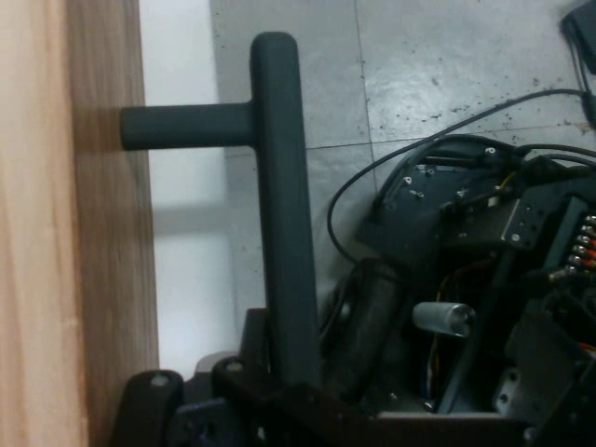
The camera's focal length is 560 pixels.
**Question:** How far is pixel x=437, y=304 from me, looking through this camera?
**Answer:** Around 635mm.

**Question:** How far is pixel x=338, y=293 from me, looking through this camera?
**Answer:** Around 737mm.

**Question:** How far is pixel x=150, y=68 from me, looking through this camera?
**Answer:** Around 252mm.

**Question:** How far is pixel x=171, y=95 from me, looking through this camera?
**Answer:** Around 252mm.

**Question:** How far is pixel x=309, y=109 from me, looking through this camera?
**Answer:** Around 852mm.

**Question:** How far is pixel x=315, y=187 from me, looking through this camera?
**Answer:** Around 840mm.

